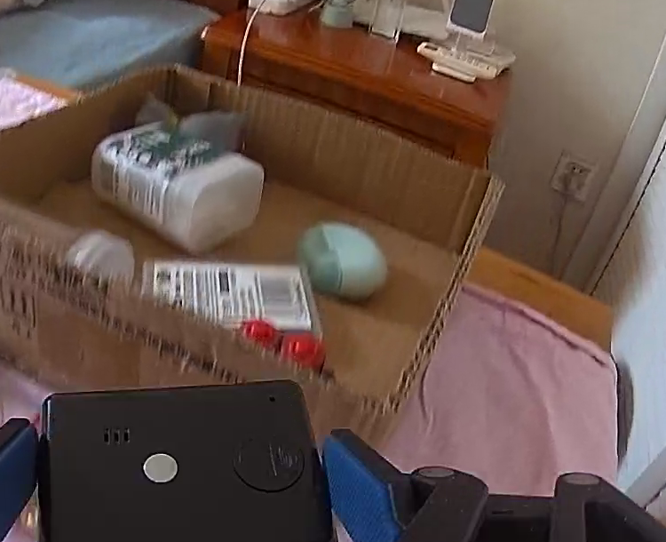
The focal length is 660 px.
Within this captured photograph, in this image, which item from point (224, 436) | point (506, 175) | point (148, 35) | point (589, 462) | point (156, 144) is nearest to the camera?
point (224, 436)

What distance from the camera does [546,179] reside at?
4.432 ft

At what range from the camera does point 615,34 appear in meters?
1.157

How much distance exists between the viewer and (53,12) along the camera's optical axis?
3.144 feet

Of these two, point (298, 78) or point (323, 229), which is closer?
point (323, 229)

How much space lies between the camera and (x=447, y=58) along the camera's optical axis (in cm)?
105.2

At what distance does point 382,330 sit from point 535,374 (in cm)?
10.7

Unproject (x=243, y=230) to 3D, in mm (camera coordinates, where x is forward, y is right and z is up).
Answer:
(409, -55, 25)

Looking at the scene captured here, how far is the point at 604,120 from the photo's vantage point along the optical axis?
49.27 inches

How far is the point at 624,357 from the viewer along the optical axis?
100.6 cm

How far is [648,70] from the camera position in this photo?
1168 millimetres

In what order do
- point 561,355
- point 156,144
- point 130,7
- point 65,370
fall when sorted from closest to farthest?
point 65,370 < point 156,144 < point 561,355 < point 130,7

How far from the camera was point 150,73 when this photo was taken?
443mm

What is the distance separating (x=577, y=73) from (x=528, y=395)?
3.425ft

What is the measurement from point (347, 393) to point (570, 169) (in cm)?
123.5

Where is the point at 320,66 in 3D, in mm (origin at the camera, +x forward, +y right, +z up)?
(960, -11, 305)

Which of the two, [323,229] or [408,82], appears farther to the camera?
[408,82]

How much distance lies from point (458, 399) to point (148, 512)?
25.5 centimetres

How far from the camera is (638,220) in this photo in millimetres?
1200

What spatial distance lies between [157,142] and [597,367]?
314mm

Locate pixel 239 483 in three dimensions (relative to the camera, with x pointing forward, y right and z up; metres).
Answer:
(0.134, -0.019, -0.045)

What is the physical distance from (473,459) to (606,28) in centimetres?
111.4

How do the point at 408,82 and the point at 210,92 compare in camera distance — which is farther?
the point at 408,82
